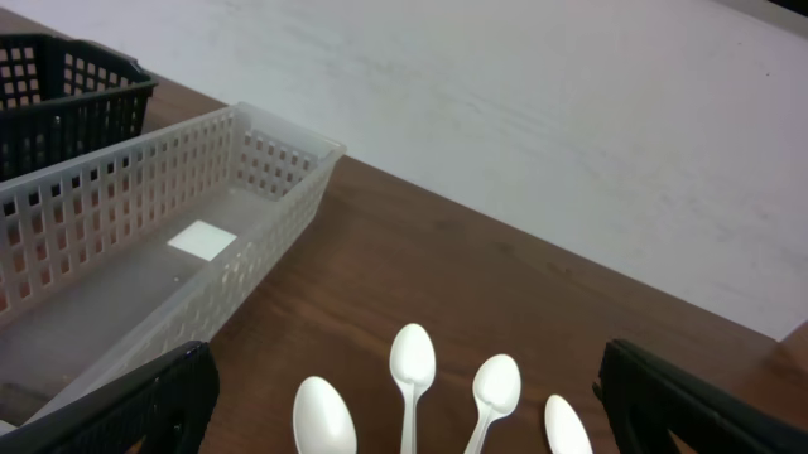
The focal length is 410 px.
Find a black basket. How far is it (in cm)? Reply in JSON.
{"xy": [102, 92], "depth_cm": 34.2}
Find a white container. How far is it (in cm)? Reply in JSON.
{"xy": [110, 296], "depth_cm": 28.2}
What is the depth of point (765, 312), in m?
0.613
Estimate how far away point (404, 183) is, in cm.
62.1
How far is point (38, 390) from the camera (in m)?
0.220
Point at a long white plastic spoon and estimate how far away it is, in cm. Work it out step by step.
Location: (321, 416)
Endpoints: (293, 414), (349, 414)
Span in the image = 349 - 293 = 56 px
Actual span ≈ 3.4 cm
Distance from the camera = focal length × actual span / span in the image = 410 × 3.4 / 56 = 24.9 cm
